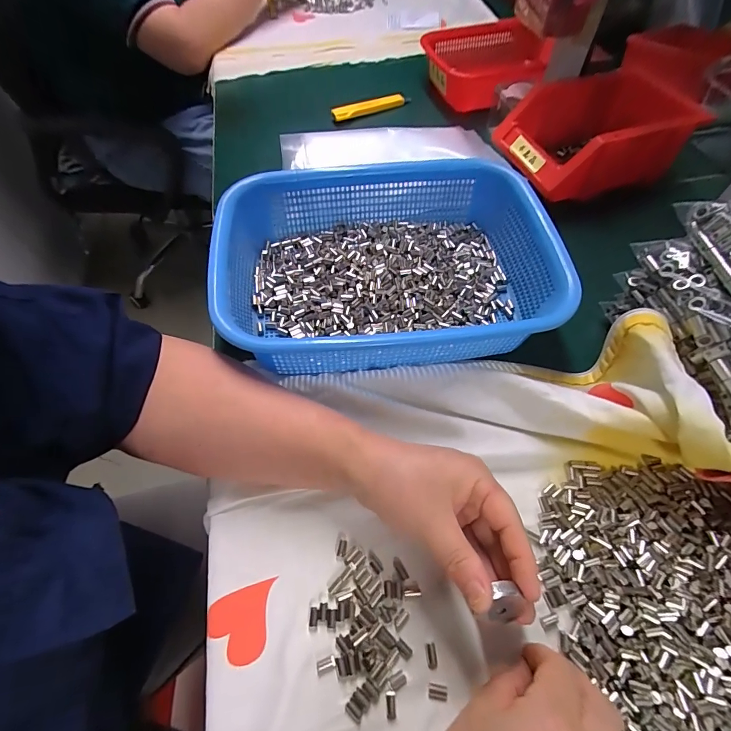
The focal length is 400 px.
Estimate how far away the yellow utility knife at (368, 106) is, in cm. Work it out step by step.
Opposite edges: (331, 116), (404, 98)
Actual span across the line of sight ≈ 10.9 cm
Span in the image = sqrt((404 - 331)^2 + (116 - 98)^2) = 75 px
Depth = focal length * actual span / span in the image = 400 * 10.9 / 75 = 58.1 cm
